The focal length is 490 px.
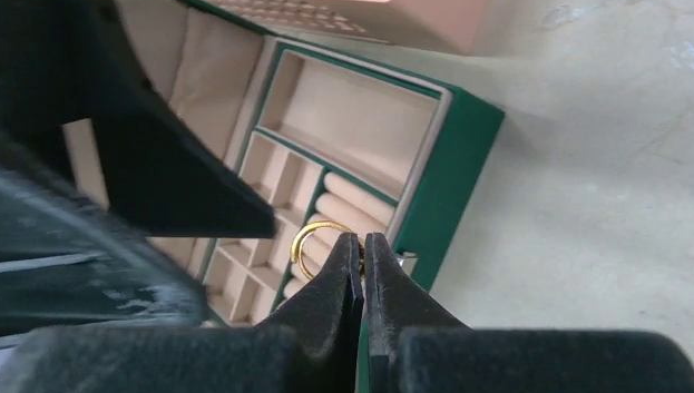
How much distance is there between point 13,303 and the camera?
14.5cm

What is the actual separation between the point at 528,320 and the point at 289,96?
231mm

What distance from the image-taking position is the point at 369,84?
323 mm

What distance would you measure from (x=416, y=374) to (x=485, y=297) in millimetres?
278

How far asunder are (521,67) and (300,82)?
0.162 metres

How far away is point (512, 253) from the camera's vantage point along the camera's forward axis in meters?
0.286

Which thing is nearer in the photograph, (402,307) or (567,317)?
(402,307)

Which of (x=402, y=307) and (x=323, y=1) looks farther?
(x=323, y=1)

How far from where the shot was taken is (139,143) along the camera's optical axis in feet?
0.665

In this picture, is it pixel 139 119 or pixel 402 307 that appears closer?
pixel 402 307

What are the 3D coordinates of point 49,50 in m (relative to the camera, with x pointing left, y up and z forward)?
(0.113, 0.056, 0.187)

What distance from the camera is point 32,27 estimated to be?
0.589ft

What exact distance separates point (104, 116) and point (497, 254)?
0.222m

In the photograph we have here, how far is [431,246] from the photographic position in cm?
29.7

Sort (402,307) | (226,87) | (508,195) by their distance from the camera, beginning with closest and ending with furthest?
(402,307)
(508,195)
(226,87)

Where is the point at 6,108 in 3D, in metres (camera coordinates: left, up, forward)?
(0.118, 0.030, 0.170)

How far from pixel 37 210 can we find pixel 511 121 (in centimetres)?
25.2

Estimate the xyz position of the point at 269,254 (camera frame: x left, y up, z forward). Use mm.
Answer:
(59, -44, 371)

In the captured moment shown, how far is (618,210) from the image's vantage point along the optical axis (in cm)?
24.9

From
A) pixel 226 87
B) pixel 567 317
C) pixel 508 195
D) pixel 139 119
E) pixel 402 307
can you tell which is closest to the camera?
pixel 402 307

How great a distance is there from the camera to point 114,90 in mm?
197

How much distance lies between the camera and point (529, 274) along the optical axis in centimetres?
27.7

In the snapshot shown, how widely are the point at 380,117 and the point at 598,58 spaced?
0.132 metres
